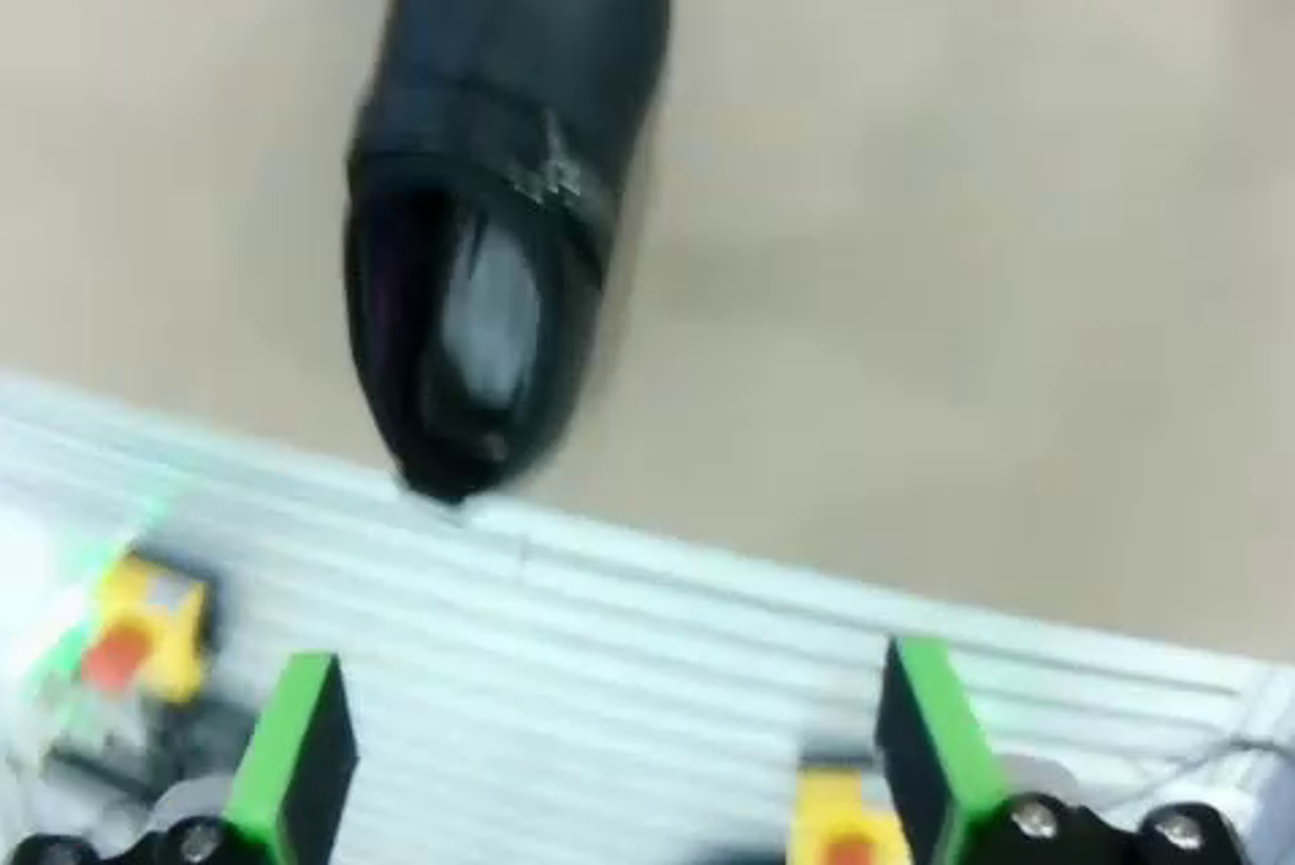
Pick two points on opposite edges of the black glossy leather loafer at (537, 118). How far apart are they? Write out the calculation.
Real size: about 8.5 cm
Opposite edges: (375, 82), (634, 140)
Apparent size = sqrt((634 - 375)^2 + (140 - 82)^2) = 265 px
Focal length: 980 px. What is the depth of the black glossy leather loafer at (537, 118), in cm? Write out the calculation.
Depth = focal length * real size / apparent size = 980 * 8.5 / 265 = 31.4 cm
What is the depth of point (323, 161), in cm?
37.5
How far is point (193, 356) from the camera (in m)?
0.423
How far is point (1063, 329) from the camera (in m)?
0.343
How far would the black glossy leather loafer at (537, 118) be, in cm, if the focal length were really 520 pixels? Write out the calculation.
Depth = focal length * real size / apparent size = 520 * 8.5 / 265 = 16.7 cm
